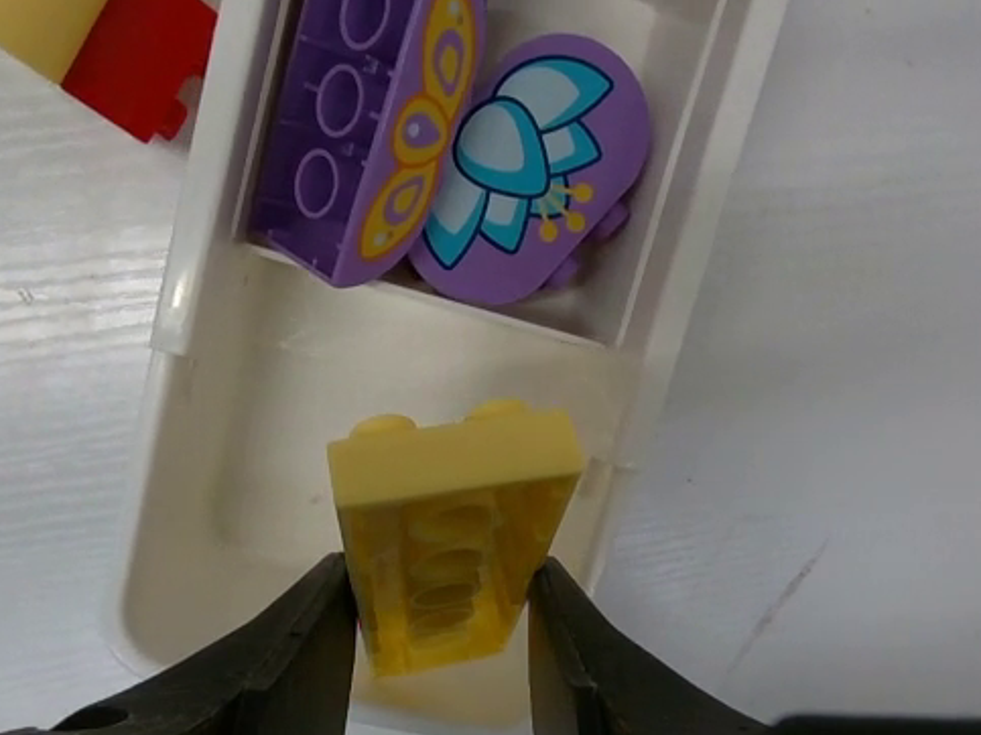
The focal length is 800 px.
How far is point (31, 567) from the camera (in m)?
0.214
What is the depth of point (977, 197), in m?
0.225
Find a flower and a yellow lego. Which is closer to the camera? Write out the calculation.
Flower: pixel (520, 145), depth ≈ 17.1 cm
Yellow lego: pixel (451, 506), depth ≈ 10.0 cm
Depths: 10.0 < 17.1
Answer: yellow lego
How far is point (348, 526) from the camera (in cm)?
10.1
